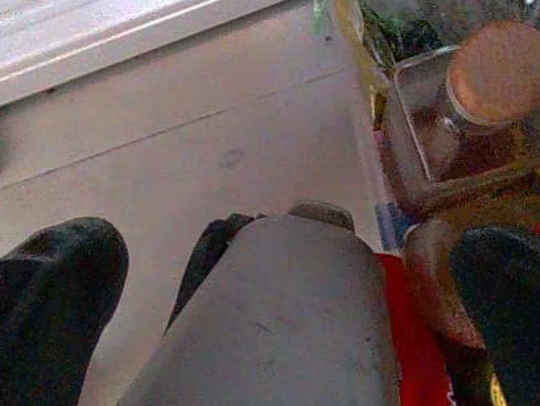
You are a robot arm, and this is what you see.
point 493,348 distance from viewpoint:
9.6 cm.
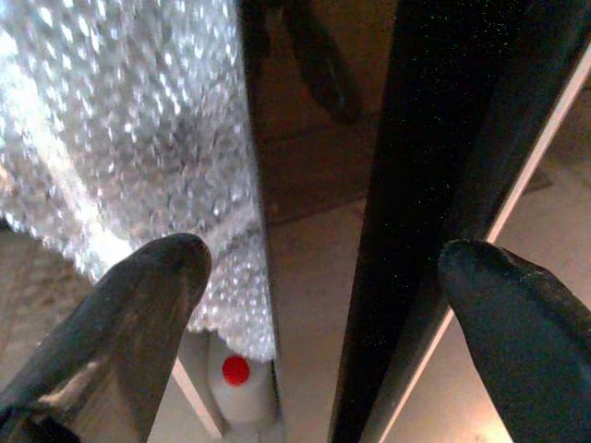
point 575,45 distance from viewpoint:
7.5 cm.
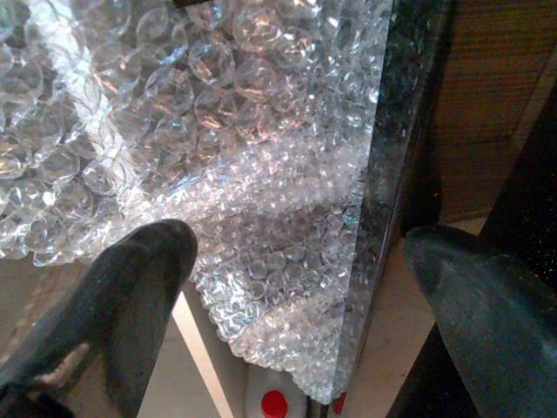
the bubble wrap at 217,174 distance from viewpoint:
11.0 cm.
